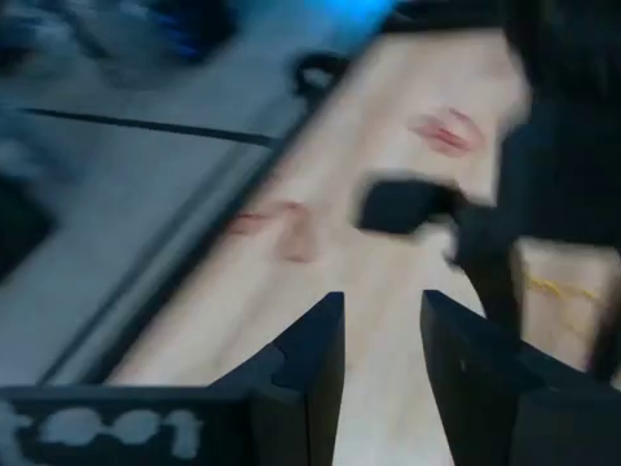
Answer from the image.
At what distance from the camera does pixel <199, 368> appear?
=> 0.39 m
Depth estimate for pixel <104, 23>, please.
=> 3.22 m
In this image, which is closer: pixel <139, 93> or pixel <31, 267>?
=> pixel <31, 267>
